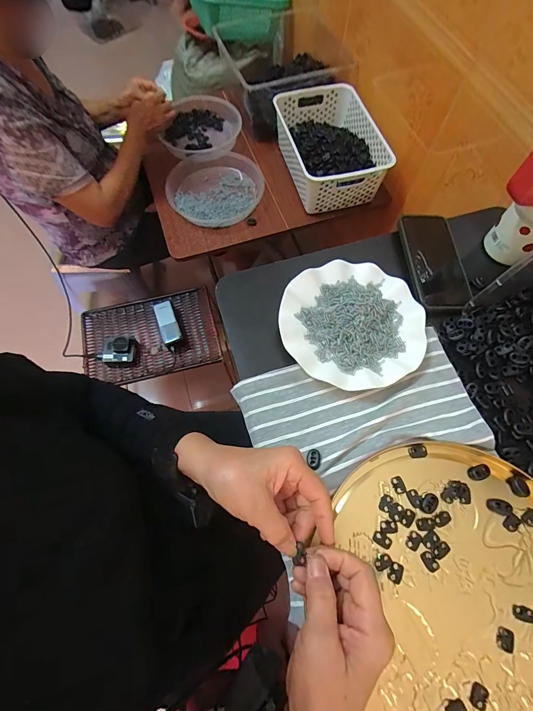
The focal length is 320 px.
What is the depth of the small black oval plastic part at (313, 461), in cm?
36.8
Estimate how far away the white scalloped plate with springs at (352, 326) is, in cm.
42.5
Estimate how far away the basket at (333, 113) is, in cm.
78.7
